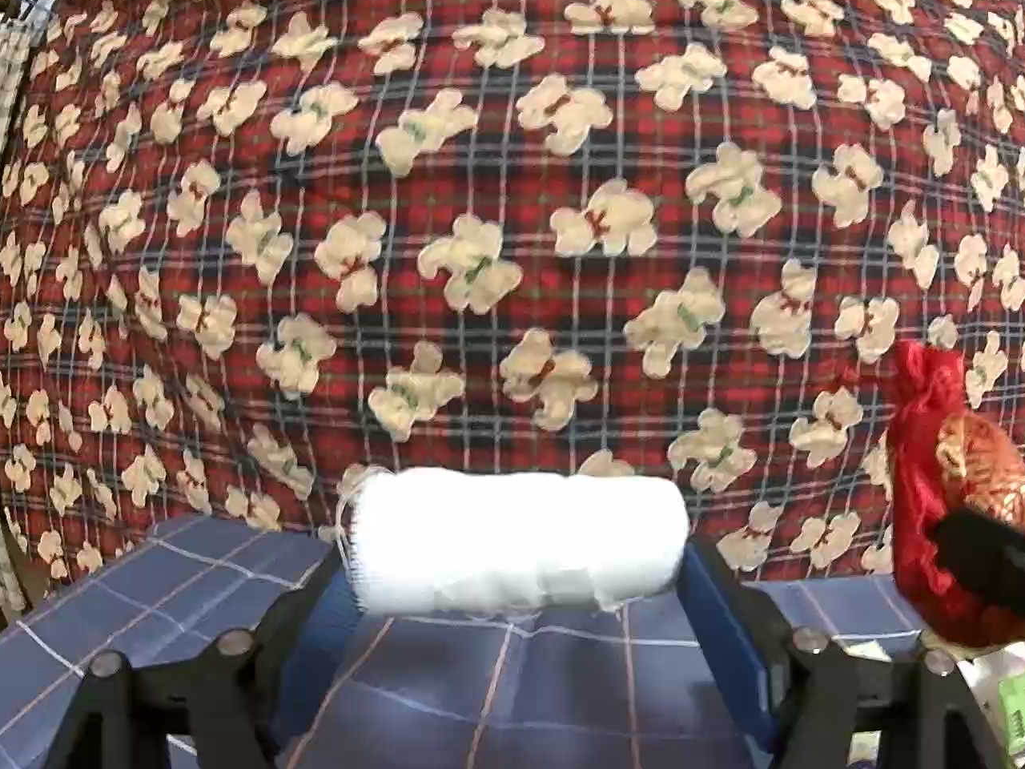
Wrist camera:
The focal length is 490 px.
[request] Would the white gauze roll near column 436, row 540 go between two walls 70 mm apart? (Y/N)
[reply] Y
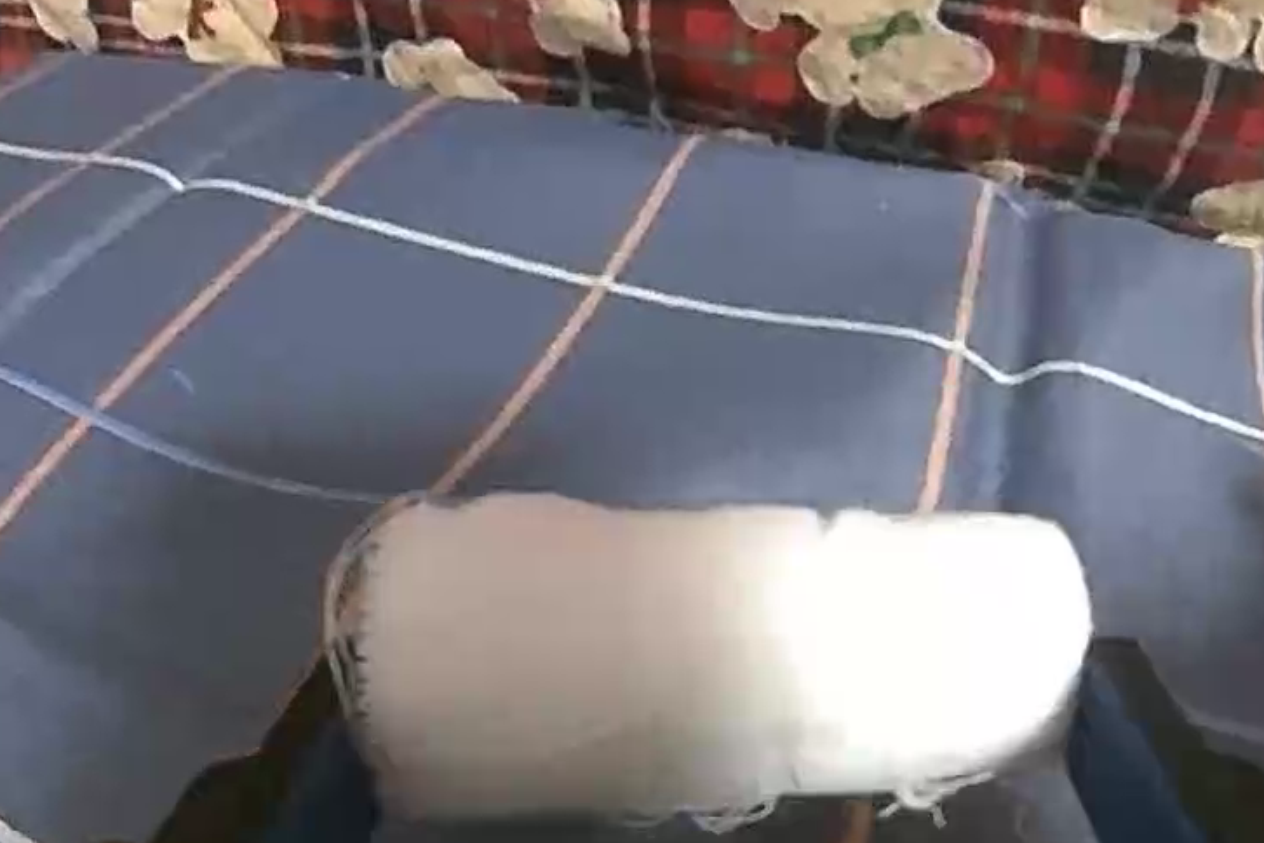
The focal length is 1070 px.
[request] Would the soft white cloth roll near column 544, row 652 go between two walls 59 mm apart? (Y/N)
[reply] Y
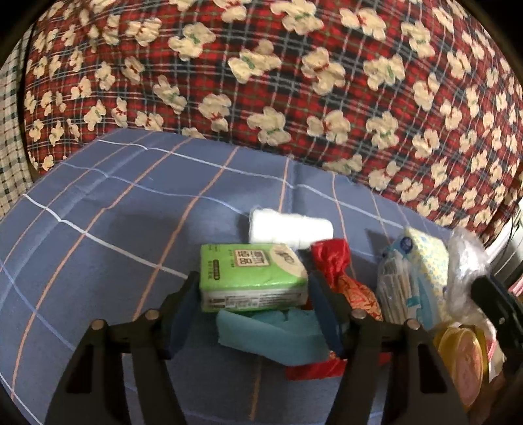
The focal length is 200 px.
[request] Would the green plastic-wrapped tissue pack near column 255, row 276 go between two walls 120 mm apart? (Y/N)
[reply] Y
